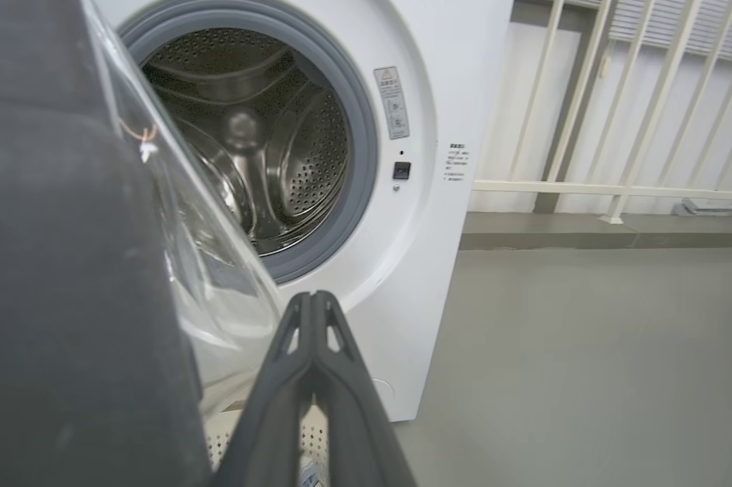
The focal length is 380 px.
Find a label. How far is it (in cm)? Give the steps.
Pixel: (386, 75)
Edge pixels: (384, 67), (401, 137)
Span in the image = √((401 - 384)² + (137 - 67)²) = 72 px
Physical span ≈ 8.0 cm
Depth = focal length × physical span / span in the image = 380 × 8.0 / 72 = 42.2 cm
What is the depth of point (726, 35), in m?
1.156
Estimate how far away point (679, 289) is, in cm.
115.8
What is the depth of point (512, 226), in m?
1.413
